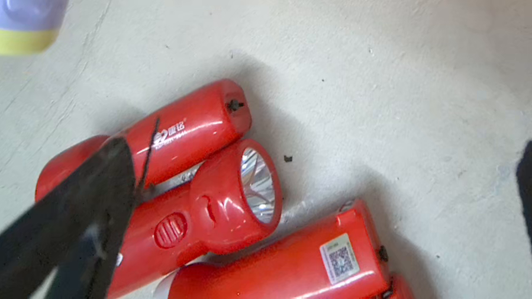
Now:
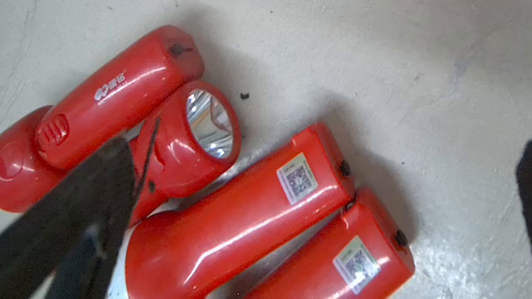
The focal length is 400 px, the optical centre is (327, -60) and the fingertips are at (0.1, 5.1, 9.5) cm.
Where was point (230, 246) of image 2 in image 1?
out of view
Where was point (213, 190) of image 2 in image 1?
[253, 251]
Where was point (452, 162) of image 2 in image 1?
[487, 266]
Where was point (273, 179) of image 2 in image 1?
[315, 254]
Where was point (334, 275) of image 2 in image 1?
out of view
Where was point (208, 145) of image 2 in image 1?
[256, 207]
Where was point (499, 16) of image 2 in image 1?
out of view
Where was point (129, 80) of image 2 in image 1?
[188, 129]
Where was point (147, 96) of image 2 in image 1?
[202, 148]
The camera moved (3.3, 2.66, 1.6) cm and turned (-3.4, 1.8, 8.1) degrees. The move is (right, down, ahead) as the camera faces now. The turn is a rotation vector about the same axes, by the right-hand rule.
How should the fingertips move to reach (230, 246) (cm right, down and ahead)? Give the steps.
Same point in image 1: out of view, so can't triangulate
Depth by eye: about 18.5 cm
Right of the camera: about -4.5 cm
Down from the camera: about 13.2 cm
Offset = (right, down, depth) - fingertips = (-4.5, 13.2, 18.5) - (0.1, 5.1, 9.5) = (-4.6, 8.1, 9.0) cm
If I closed now, would that point be between the fingertips? no
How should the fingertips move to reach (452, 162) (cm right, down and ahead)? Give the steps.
Same point in image 1: (487, 266)
Lens distortion: small
With the camera's turn undone = (487, 266) rotated by (3.4, -1.8, -8.1) degrees = (506, 201)
Disparity in x = 506 - 452 = 54 px
Pixels from centre = 506 - 327 = 179 px
Depth = (focal length * move right - pixels from centre * move ahead) / disparity = (400 * 3.3 - 179 * 1.6) / 54 = (1320 - 286.4) / 54 = 1033.6 / 54 = 19.1 cm
Right of the camera: about 6.0 cm
Down from the camera: about 9.9 cm
Offset = (right, down, depth) - fingertips = (6.0, 9.9, 19.1) - (0.1, 5.1, 9.5) = (5.9, 4.8, 9.6) cm
If I closed now, would that point be between the fingertips? no
